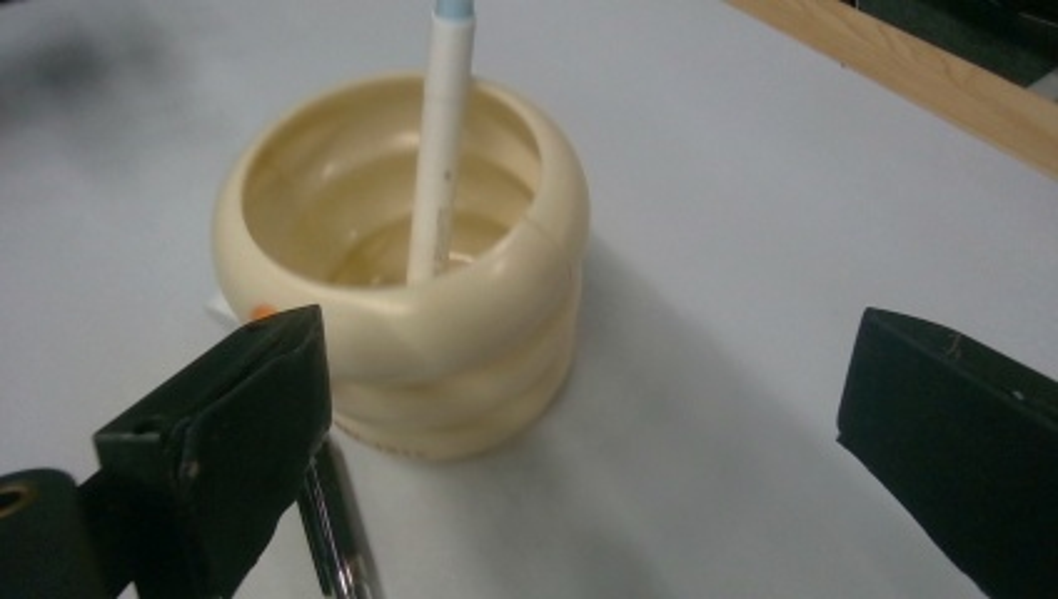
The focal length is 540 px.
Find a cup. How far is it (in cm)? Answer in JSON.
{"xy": [450, 345], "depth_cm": 12.7}
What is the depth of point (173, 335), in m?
0.230
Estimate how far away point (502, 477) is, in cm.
19.4
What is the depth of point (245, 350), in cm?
7.1
